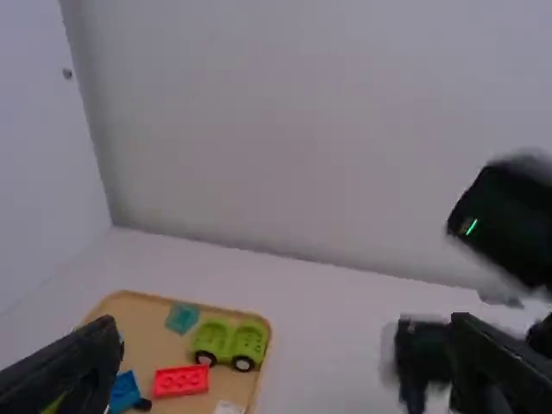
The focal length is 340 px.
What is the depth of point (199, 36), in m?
0.517
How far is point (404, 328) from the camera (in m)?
0.239
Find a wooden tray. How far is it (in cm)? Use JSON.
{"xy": [142, 318], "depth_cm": 49.2}
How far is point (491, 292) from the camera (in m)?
0.581
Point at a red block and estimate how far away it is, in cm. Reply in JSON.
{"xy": [181, 381], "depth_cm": 40.0}
